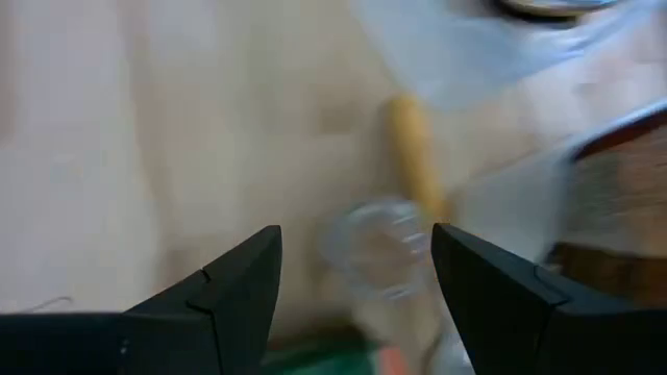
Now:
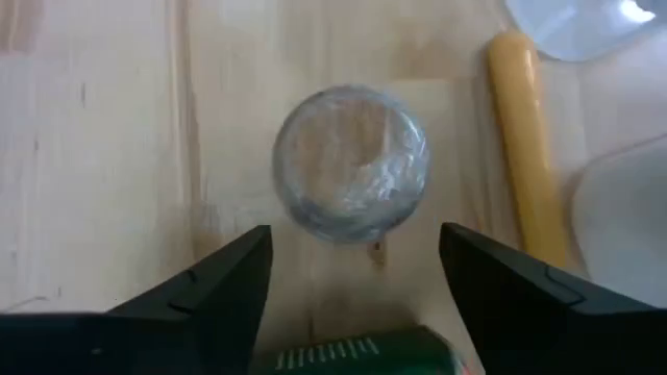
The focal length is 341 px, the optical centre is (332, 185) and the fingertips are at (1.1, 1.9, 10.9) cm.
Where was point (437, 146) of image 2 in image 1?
[352, 182]
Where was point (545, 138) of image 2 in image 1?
[434, 170]
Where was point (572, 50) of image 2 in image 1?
[450, 102]
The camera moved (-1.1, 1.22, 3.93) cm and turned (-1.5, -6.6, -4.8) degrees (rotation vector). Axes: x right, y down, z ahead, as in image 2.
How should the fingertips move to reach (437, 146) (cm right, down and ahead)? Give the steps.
Same point in image 1: (352, 182)
Lens distortion: small
Without the rotation = (352, 182) rotated by (1.5, 6.6, 4.8) degrees = (392, 176)
Disparity in x = 392 - 437 = -45 px
Pixels from centre = 392 - 332 = 60 px
Depth = (focal length × move right - pixels from centre × move ahead) / disparity = (341 × (-1.1) - 60 × 3.93) / (-45) = (-375.1 - 235.8) / (-45) = -610.9 / (-45) = 13.6 cm
Right of the camera = (x - centre x) × depth / focal length = (437 - 332) × 13.6 / 341 = 4.2 cm
Down from the camera = (y - centre y) × depth / focal length = (146 - 185) × 13.6 / 341 = -1.6 cm
From the fingertips = (right, down, depth) - fingertips = (4.2, -1.6, 13.6) - (1.1, 1.9, 10.9) = (3.1, -3.5, 2.7) cm
Between the fingers? no
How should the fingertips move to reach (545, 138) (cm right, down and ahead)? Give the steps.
Same point in image 1: (434, 170)
Lens distortion: small
Without the rotation = (434, 170) rotated by (1.5, 6.6, 4.8) degrees = (480, 171)
Disparity in x = 480 - 545 = -65 px
Pixels from centre = 480 - 332 = 148 px
Depth = (focal length × move right - pixels from centre × move ahead) / disparity = (341 × (-1.1) - 148 × 3.93) / (-65) = (-375.1 - 581.64) / (-65) = -956.74 / (-65) = 14.7 cm
Right of the camera = (x - centre x) × depth / focal length = (545 - 332) × 14.7 / 341 = 9.2 cm
Down from the camera = (y - centre y) × depth / focal length = (138 - 185) × 14.7 / 341 = -2.0 cm
From the fingertips = (right, down, depth) - fingertips = (9.2, -2.0, 14.7) - (1.1, 1.9, 10.9) = (8.1, -3.9, 3.8) cm
Between the fingers? no
